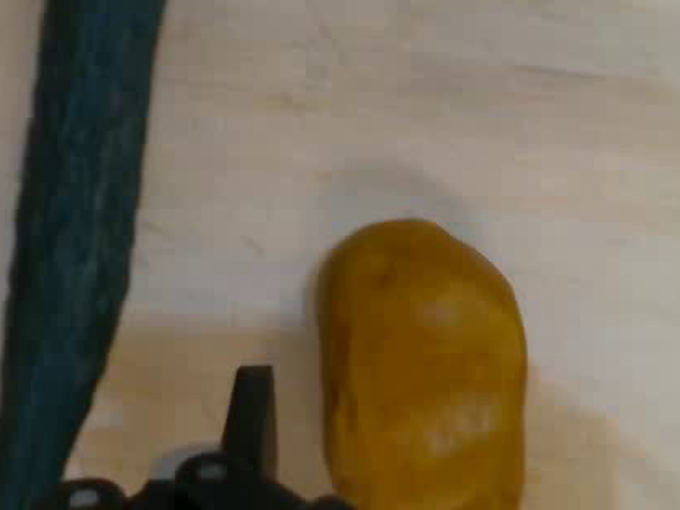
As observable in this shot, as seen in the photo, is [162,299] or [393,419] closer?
[393,419]

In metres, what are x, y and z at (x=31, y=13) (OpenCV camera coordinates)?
(-0.102, -0.080, 0.325)

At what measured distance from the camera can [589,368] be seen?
0.317m

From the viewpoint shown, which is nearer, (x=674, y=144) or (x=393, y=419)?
(x=393, y=419)

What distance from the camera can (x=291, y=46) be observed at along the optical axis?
324 mm

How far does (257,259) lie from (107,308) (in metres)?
0.052

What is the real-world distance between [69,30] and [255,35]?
6.3cm

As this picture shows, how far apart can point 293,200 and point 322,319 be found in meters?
0.048

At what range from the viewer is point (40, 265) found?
0.936 feet

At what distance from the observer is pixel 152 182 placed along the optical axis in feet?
1.052

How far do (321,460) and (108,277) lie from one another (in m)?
0.089

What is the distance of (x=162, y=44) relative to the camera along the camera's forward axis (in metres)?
0.324

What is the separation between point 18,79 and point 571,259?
0.622 feet

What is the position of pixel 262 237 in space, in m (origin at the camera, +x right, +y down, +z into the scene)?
(-0.025, -0.006, 0.320)

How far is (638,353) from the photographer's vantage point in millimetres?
317

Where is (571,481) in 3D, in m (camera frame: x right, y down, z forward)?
(0.072, 0.071, 0.315)

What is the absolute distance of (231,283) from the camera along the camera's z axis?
0.319m

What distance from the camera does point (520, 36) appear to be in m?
0.324

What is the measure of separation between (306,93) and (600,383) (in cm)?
13.2

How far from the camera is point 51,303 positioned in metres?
0.284
